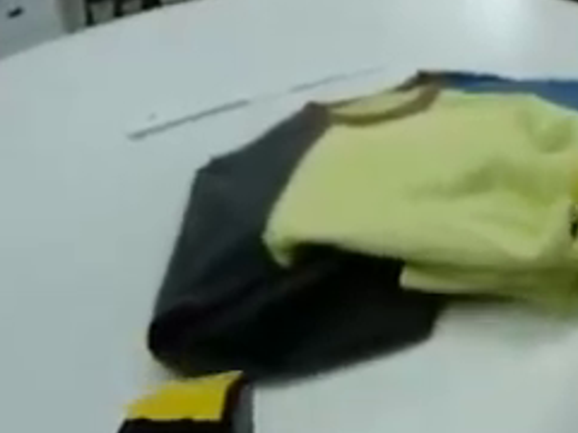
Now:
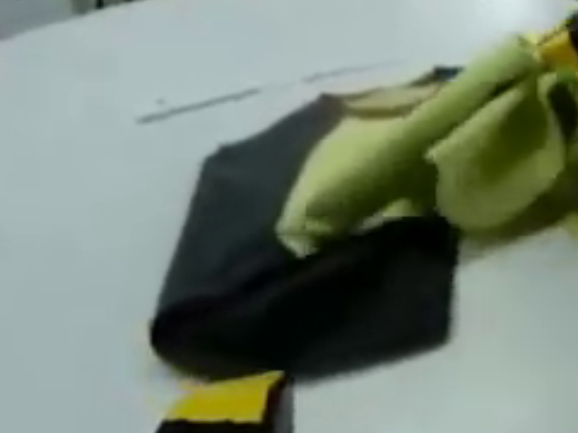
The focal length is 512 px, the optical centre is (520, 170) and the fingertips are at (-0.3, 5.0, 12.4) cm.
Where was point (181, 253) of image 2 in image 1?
[176, 263]
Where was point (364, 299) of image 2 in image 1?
[353, 301]
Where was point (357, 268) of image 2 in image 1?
[344, 272]
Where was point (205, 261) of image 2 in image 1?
[196, 269]
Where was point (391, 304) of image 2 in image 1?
[379, 304]
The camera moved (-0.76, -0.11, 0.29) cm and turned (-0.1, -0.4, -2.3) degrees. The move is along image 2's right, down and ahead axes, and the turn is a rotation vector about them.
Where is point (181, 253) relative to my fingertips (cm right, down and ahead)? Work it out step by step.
Same point in image 1: (176, 263)
Lens distortion: too large to triangulate
Estimated depth: about 24.7 cm
Right of the camera: about -19.7 cm
Down from the camera: about 4.9 cm
From the fingertips = (right, down, depth) - fingertips = (-19.7, 4.9, 24.7) - (-0.3, 5.0, 12.4) = (-19.4, -0.1, 12.3) cm
Between the fingers? no
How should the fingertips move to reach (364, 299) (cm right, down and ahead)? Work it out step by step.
Same point in image 1: (353, 301)
Lens distortion: too large to triangulate
Estimated depth: about 24.4 cm
Right of the camera: about -7.9 cm
Down from the camera: about 6.5 cm
From the fingertips = (right, down, depth) - fingertips = (-7.9, 6.5, 24.4) - (-0.3, 5.0, 12.4) = (-7.6, 1.5, 12.0) cm
Between the fingers? no
